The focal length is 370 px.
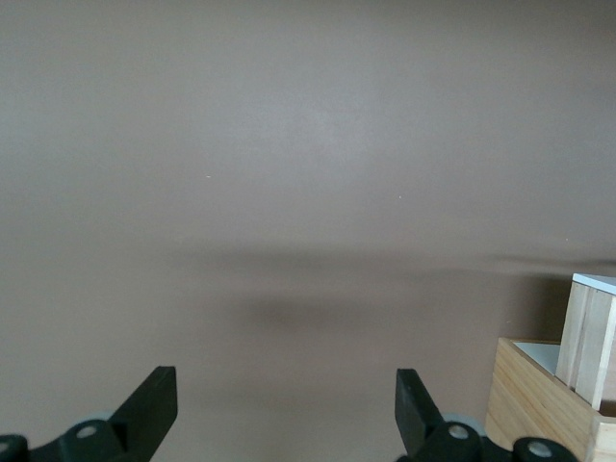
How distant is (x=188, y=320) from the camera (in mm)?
563

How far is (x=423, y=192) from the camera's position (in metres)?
0.531

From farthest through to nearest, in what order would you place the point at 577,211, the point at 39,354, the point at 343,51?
the point at 39,354 > the point at 577,211 > the point at 343,51

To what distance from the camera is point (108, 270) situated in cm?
55.0

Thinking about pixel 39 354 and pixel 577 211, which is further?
pixel 39 354

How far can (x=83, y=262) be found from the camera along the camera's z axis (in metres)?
0.548

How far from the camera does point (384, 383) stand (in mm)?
579

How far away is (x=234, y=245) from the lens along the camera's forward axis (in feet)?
1.785

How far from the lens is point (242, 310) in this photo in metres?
0.560

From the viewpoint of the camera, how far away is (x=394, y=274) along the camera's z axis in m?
0.551

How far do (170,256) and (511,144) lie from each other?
51.3 cm

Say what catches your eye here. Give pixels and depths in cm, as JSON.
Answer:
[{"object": "drawer", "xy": [591, 337], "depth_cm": 40.5}]

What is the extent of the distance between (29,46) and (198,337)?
46.4 centimetres

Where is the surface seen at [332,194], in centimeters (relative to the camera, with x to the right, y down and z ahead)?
(3.1, -5.7, 53.2)

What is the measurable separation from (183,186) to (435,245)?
14.71 inches

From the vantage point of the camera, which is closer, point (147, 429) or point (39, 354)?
point (147, 429)

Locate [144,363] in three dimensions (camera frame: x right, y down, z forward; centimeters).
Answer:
(-25.7, 19.8, 57.3)

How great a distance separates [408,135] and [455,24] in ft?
0.509
